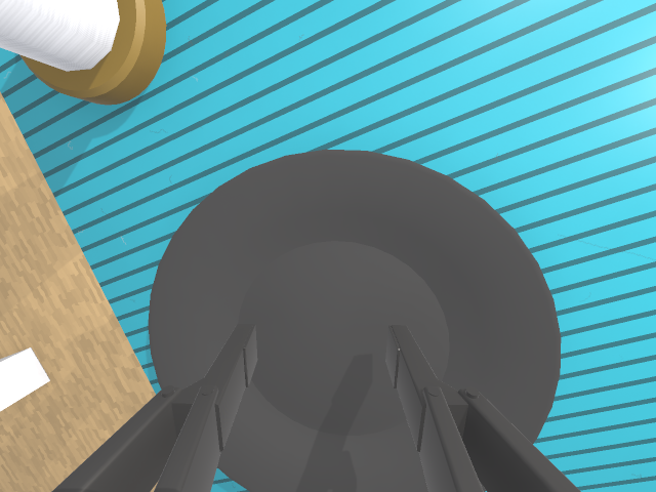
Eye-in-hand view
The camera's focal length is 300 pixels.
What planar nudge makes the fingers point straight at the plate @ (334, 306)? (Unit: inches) 0.3 in to the right and 0.3 in up.
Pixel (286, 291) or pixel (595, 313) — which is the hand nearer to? The closer one is pixel (286, 291).
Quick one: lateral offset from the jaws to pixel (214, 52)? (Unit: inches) 2.5 in to the left, more or less.
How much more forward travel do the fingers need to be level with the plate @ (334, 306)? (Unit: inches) Still 1.2 in.
